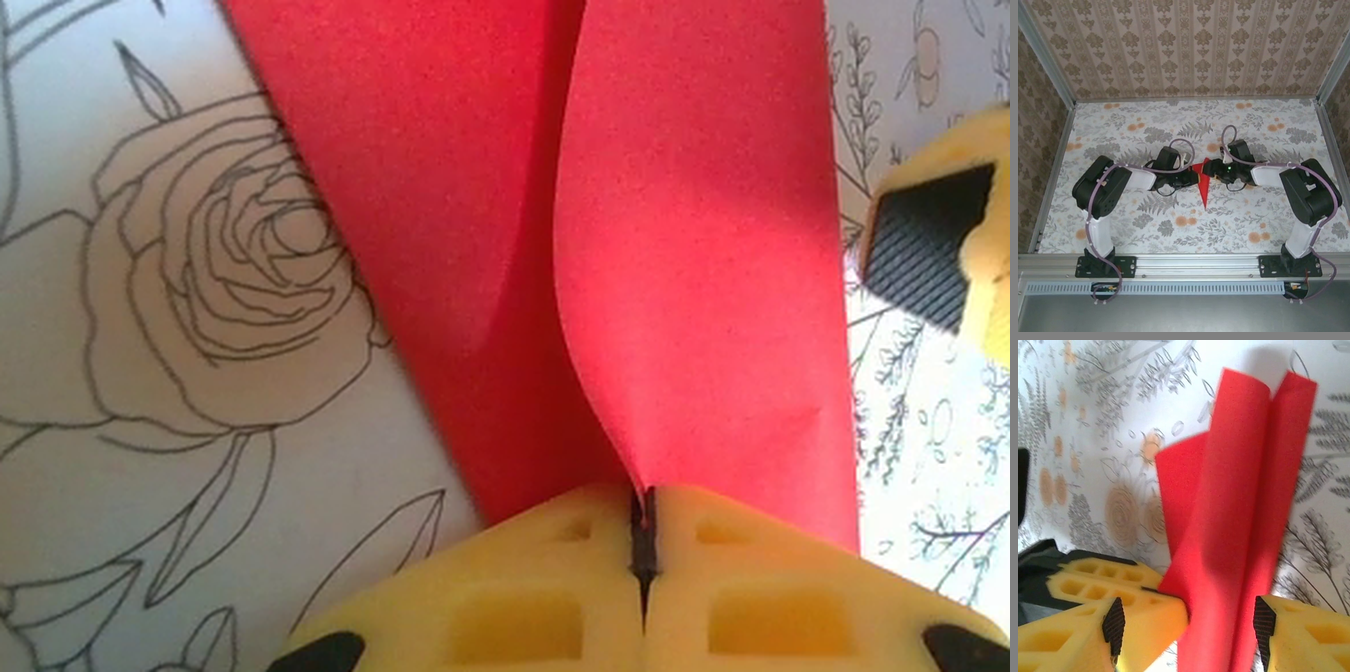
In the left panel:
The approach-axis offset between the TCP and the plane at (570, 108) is 1.4 centimetres.
